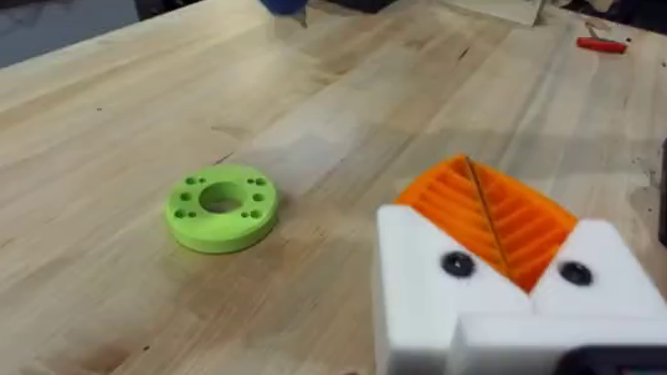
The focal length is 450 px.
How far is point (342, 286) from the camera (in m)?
0.337
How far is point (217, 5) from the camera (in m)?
0.745
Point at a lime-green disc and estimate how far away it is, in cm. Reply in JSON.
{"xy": [224, 199], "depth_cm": 39.3}
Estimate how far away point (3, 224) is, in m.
0.354
